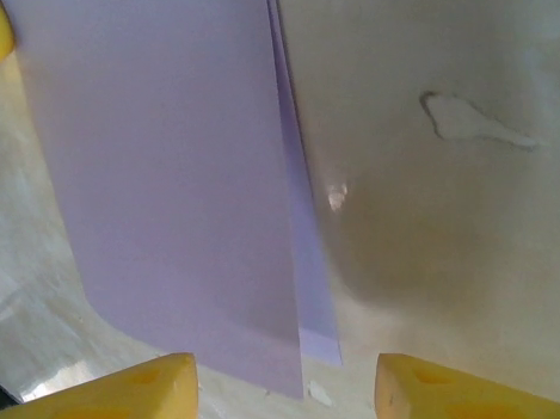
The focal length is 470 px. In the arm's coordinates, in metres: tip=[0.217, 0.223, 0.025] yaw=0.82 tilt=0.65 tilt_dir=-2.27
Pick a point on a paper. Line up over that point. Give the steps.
Paper: at (166, 123)
Spot straight below the gripper: (330, 331)
Gap right in the picture ≈ -0.046 m
Gap up in the picture ≈ 0.039 m
Picture right, in the arm's axes = (cos(yaw), sin(yaw)) = (cos(0.82), sin(0.82)) = (0.682, 0.731)
Picture up, in the arm's axes = (-sin(yaw), cos(yaw)) = (-0.731, 0.682)
Move = gap right · picture right + gap up · picture up = -0.046 · (0.682, 0.731) + 0.039 · (-0.731, 0.682) = (-0.060, -0.007) m
Target = tip + move = (0.217, 0.223) + (-0.060, -0.007) = (0.157, 0.216) m
Length of the move = √((-0.060)² + (-0.007)²) = 0.060 m
Lined up already (within 0.02 m)? 0.060 ≥ 0.02, so no
